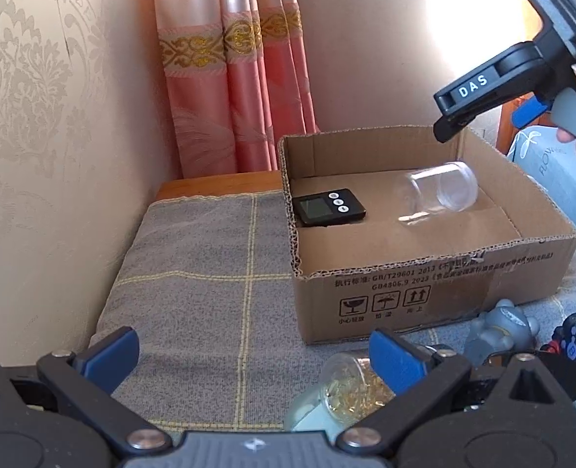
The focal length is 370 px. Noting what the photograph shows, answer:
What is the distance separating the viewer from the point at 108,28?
351 mm

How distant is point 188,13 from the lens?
434mm

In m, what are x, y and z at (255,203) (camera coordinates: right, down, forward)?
(-0.038, -0.036, 0.435)

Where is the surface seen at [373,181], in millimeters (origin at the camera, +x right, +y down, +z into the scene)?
(107, -65, 444)

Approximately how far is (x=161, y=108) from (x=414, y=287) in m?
0.47

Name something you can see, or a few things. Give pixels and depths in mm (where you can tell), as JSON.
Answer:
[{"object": "open cardboard box", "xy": [430, 287], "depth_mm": 249}, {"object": "clear plastic jar", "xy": [442, 188]}, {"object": "black digital timer", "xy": [329, 206], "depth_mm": 385}, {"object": "grey checked cloth", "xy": [200, 283], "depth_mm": 332}]

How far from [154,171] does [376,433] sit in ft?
1.69

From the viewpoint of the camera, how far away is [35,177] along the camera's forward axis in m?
0.24

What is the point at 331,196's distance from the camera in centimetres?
39.9

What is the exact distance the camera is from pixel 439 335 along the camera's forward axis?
273mm

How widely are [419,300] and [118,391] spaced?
0.24 meters

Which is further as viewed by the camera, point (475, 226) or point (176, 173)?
point (176, 173)

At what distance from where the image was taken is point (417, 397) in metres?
0.07

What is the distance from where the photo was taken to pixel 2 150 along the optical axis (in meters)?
0.20

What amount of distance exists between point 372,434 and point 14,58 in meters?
0.32

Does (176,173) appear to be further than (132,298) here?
Yes

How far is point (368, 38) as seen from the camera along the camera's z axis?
3.172 ft

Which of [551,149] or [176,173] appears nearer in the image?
[176,173]
